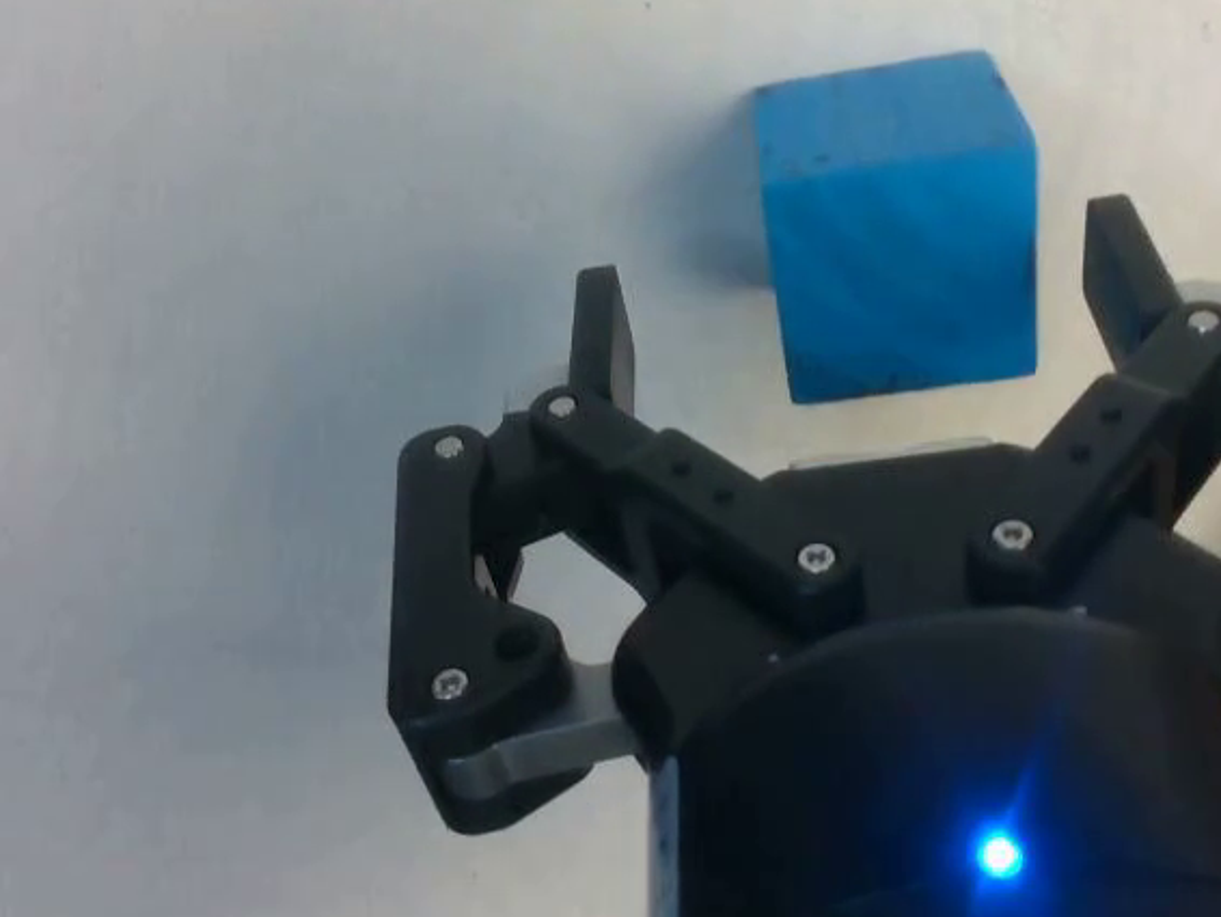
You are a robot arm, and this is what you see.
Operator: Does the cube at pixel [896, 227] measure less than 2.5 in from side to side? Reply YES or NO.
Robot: YES
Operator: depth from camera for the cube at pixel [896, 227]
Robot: About 23.8 cm
